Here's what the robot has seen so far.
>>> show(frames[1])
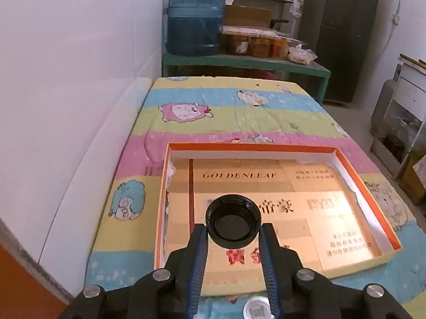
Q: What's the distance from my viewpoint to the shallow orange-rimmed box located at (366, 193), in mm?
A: I'd estimate 316 millimeters.
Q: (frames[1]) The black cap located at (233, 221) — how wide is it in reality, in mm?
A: It measures about 30 millimeters.
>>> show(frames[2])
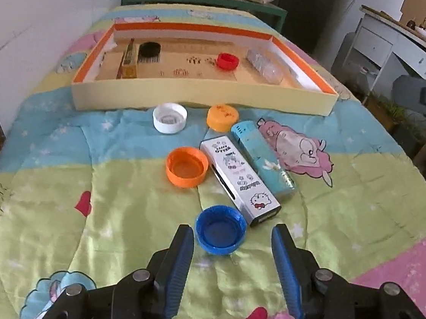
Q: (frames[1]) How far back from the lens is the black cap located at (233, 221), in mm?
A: 127 millimeters from the camera.
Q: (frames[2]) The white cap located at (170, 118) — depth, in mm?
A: It's 204 millimeters away.
